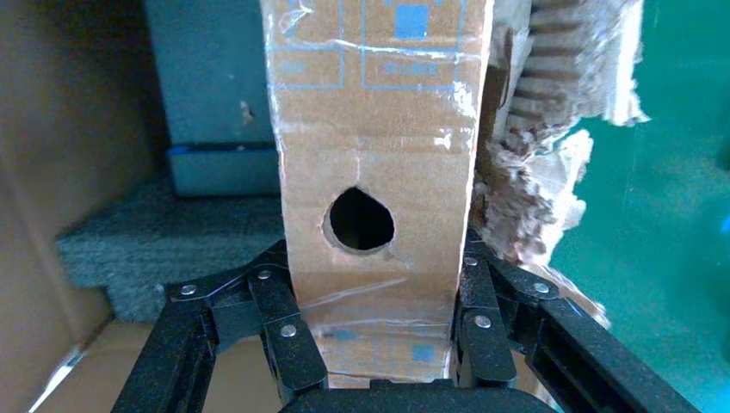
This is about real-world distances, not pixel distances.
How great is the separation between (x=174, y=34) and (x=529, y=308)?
32.6 cm

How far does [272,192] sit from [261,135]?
5.1 cm

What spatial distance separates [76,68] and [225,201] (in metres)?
0.15

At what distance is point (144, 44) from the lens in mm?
328

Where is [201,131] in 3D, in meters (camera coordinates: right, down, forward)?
(-0.145, -0.070, 0.328)

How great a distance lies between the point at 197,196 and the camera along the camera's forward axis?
0.33 m

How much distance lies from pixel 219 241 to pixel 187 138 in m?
0.11

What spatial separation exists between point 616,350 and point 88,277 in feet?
1.12

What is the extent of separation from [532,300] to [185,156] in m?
0.30

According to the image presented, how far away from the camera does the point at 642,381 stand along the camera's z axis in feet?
0.25

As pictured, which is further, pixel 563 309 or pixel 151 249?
pixel 151 249

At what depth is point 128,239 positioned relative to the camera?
0.892 ft

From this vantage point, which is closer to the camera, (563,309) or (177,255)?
(563,309)

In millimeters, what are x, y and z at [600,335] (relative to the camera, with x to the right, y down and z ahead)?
(56, 30, 90)

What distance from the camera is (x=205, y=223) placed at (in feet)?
0.95

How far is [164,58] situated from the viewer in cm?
30.4

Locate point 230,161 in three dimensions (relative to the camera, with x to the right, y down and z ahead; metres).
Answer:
(-0.118, -0.042, 0.321)

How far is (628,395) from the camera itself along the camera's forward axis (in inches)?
3.00

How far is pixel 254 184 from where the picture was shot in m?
0.33

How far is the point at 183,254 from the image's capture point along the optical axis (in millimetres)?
274
